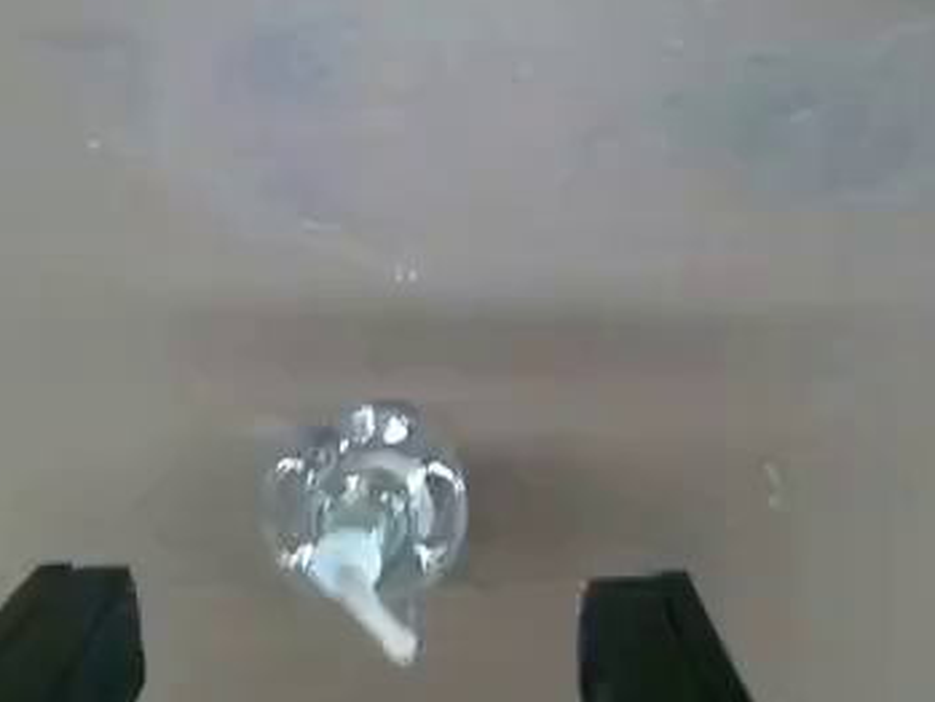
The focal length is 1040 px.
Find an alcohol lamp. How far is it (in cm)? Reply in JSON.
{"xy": [363, 483], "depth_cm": 41.2}
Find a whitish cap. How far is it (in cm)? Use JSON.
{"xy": [363, 582], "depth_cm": 33.2}
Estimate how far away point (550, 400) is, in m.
0.43
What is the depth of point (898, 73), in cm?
41.7
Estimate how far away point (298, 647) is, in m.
0.44
